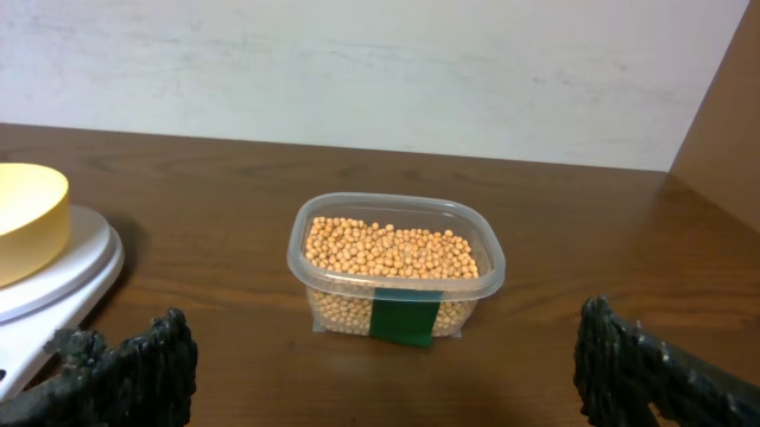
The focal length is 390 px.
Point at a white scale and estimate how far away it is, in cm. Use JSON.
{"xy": [51, 298], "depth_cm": 26.7}
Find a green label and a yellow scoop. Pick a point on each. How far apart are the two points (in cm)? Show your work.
Green label: at (401, 322), depth ≈ 28.1 cm
Yellow scoop: at (32, 184), depth ≈ 30.6 cm
Difference across the image ≈ 31.2 cm
Depth difference = 30.6 - 28.1 = 2.5 cm
Straight-line distance = √(difference across the image² + depth difference²) = √(31.2² + 2.5²) = 31.3 cm
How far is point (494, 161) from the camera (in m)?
0.628
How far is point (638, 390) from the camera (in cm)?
6.8
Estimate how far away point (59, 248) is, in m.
0.285
